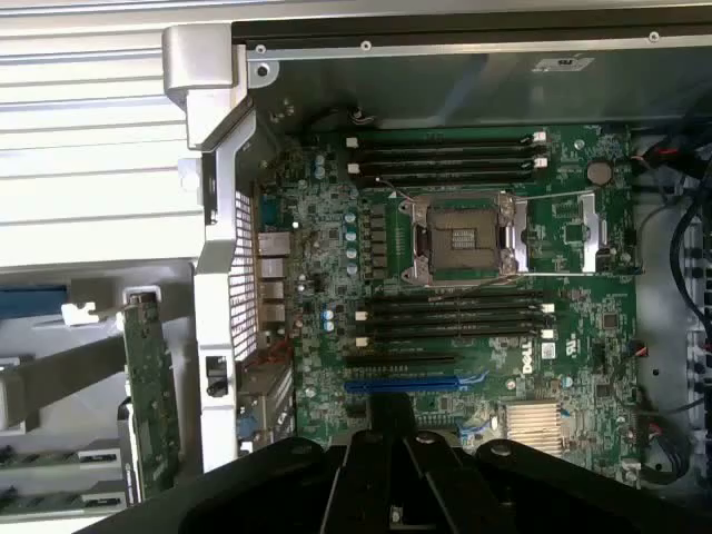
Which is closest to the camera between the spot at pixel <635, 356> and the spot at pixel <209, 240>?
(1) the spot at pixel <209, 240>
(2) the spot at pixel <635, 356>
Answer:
1
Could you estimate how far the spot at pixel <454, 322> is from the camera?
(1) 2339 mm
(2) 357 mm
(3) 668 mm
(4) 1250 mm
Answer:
2
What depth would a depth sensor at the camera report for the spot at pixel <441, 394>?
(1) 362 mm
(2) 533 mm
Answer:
1
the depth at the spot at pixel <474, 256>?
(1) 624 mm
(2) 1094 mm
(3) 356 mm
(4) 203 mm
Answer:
3
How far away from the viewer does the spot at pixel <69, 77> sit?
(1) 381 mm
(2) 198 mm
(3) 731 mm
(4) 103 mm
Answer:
1
